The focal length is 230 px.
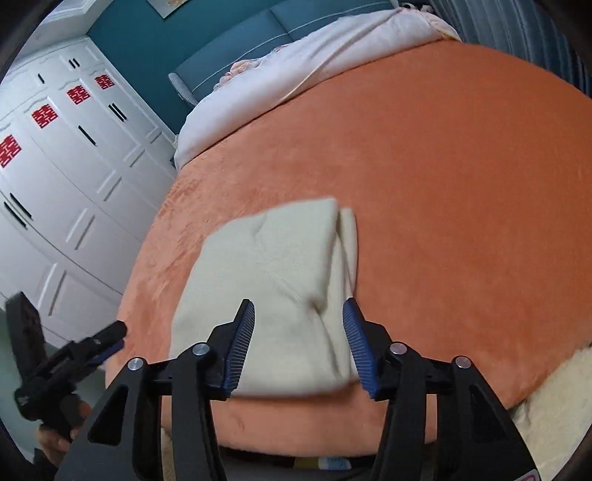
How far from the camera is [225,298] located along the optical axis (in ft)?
0.761

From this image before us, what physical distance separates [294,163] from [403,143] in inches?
7.69

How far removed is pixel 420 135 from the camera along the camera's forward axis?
0.932 feet

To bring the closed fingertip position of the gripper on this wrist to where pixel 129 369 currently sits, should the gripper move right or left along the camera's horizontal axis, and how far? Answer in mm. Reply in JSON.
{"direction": "left", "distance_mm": 63}

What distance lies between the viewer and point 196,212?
486mm

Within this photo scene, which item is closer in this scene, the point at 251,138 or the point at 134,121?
the point at 251,138

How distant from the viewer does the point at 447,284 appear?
16.4cm

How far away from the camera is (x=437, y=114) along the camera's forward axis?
0.296m

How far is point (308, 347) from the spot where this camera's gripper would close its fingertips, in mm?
55

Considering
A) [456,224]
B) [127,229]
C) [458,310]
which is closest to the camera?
[458,310]

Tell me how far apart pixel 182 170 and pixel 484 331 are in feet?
3.459

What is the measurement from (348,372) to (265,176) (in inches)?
14.60

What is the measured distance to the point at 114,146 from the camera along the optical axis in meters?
1.028

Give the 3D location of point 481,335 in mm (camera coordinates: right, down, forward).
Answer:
(141, 66, 125)

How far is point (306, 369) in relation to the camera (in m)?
0.158

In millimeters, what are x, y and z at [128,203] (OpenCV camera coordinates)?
(-1060, -291, 1121)

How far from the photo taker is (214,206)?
45.7cm

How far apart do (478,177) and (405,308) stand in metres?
0.182

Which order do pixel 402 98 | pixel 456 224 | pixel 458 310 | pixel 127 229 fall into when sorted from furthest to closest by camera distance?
pixel 127 229
pixel 402 98
pixel 456 224
pixel 458 310

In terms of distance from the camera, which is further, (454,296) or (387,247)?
(387,247)

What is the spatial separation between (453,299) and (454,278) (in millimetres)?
19

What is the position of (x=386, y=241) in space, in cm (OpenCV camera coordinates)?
(8.8, -0.9, 21.8)

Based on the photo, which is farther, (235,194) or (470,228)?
(235,194)

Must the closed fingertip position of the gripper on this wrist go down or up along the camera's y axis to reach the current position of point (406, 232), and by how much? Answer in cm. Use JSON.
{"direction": "up", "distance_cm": 5.4}

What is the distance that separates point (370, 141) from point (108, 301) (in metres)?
1.291

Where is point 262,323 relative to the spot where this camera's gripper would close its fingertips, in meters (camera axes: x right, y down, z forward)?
(-0.032, 0.028, 0.066)

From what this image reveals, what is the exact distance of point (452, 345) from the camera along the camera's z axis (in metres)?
0.135
